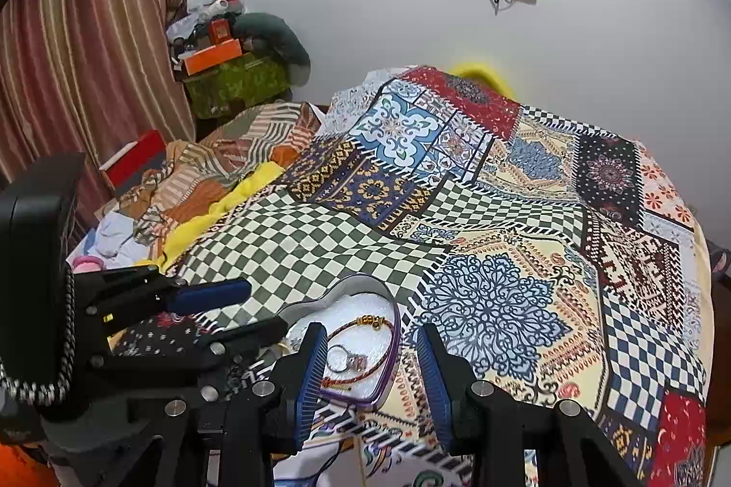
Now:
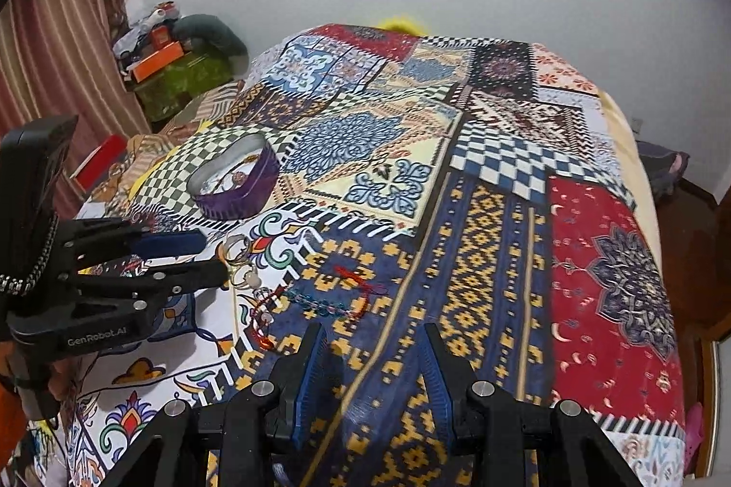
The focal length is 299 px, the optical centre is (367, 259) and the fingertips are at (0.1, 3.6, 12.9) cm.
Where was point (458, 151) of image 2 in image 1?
[615, 381]
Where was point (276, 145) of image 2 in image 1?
[393, 288]
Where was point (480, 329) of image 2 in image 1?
out of view
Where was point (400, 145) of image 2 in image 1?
[568, 370]
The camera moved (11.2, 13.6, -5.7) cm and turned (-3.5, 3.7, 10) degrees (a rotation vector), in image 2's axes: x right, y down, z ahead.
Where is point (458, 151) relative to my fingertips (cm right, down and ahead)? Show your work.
In image 1: (615, 381)
Lens distortion: too large to triangulate
Depth ≈ 22.2 cm
Right of the camera ≈ 7.4 cm
Down from the camera ≈ -8.7 cm
Offset = (right, down, depth) - fingertips = (7.4, -8.7, 22.2) - (0.1, 3.6, 12.9) = (7.3, -12.3, 9.3) cm
Between the fingers? no
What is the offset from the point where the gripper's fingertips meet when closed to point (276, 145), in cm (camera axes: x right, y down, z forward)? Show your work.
In image 1: (393, 288)
Lens distortion: too large to triangulate
Depth ≈ 31.3 cm
Right of the camera ≈ -10.5 cm
Down from the camera ≈ -13.0 cm
Offset = (right, down, depth) - fingertips = (-10.5, -13.0, 31.3) - (0.1, 3.6, 12.9) = (-10.6, -16.6, 18.4) cm
Between the fingers? no
